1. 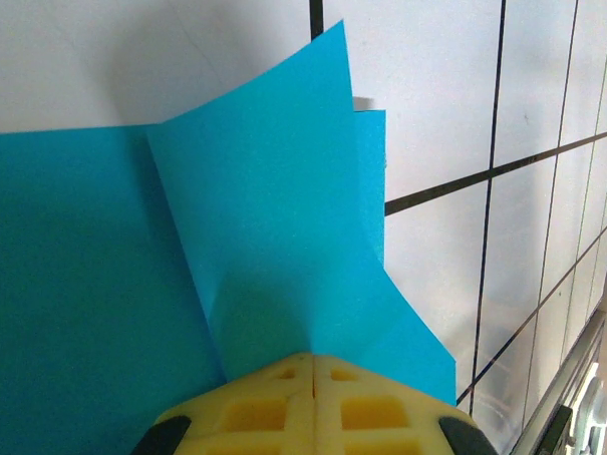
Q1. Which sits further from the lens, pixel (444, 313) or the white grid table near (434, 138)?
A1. pixel (444, 313)

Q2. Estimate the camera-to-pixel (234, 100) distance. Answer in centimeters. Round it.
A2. 7

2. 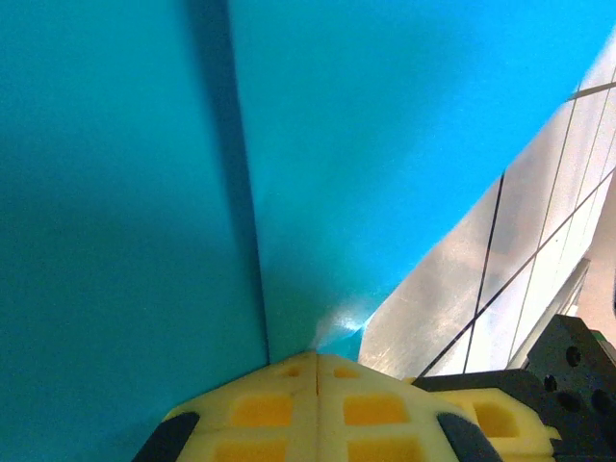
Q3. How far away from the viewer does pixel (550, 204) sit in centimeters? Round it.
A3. 25

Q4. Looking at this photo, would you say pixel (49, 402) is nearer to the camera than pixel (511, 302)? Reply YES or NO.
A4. YES

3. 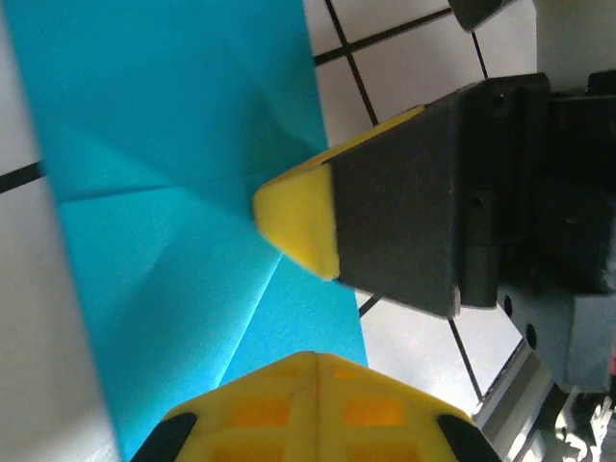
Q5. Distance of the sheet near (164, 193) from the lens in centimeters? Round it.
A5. 12

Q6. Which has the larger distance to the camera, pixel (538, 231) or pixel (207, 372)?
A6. pixel (207, 372)

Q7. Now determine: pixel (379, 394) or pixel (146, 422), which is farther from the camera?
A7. pixel (146, 422)

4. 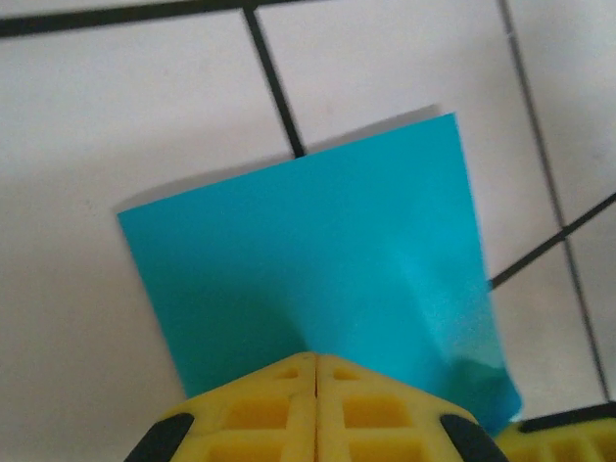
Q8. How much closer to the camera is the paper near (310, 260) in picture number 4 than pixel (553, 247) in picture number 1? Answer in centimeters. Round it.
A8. 16

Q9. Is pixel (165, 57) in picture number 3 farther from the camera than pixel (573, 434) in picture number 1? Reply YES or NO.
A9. NO

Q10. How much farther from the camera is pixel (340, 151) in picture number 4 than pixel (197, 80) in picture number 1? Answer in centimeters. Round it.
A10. 4

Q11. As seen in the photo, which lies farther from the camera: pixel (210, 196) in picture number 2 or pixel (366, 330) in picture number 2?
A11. pixel (366, 330) in picture number 2

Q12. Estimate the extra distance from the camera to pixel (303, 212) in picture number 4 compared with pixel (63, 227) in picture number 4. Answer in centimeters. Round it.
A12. 2

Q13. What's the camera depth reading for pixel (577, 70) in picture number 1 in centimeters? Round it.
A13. 23

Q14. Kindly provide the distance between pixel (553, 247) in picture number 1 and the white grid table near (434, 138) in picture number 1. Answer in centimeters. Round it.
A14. 19

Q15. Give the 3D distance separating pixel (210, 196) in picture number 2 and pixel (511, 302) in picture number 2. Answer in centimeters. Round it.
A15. 24

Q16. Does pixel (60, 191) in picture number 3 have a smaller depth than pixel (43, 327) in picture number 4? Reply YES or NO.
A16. NO

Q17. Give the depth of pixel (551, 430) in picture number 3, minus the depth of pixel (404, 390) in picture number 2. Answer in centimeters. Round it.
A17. 18

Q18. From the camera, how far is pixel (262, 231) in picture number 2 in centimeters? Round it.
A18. 7

